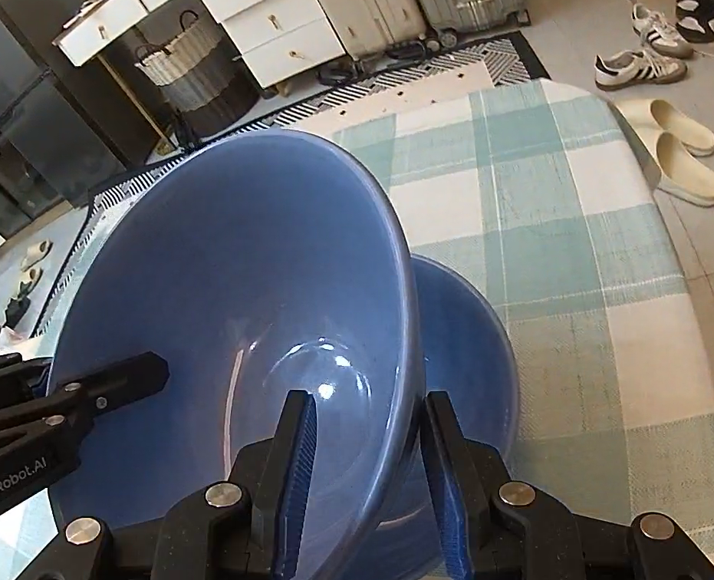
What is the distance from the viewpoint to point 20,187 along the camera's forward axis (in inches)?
89.69

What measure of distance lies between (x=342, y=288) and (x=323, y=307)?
0.015m

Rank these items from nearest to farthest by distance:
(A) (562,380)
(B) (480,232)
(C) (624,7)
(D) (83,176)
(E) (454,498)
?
(E) (454,498) → (A) (562,380) → (B) (480,232) → (C) (624,7) → (D) (83,176)

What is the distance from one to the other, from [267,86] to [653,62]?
4.688 ft

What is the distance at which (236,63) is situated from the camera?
6.069ft

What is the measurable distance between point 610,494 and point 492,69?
1.442m

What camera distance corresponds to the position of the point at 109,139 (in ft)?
6.313

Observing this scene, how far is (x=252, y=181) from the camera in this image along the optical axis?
184 millimetres

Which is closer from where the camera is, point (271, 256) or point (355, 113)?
point (271, 256)

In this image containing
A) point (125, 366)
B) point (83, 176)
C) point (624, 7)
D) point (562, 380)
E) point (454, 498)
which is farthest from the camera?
point (83, 176)

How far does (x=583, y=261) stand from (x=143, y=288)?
0.277 metres

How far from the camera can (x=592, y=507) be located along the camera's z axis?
0.696 feet

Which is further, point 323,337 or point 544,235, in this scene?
point 544,235

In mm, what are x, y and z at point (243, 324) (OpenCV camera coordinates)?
(-53, 16, 215)

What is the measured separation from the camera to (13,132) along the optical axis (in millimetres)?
1839

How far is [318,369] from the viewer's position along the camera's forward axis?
20.4 cm

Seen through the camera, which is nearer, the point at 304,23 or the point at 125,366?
the point at 125,366

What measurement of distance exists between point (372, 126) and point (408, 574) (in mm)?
454

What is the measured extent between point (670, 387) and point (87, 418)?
0.990 ft

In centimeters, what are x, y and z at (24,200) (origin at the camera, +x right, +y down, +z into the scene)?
(-208.2, -55.7, 236.5)

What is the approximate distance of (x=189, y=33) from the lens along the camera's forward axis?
1630 mm

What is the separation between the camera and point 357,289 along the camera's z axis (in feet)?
0.613

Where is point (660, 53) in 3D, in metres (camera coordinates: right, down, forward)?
(0.898, -0.702, 1.049)
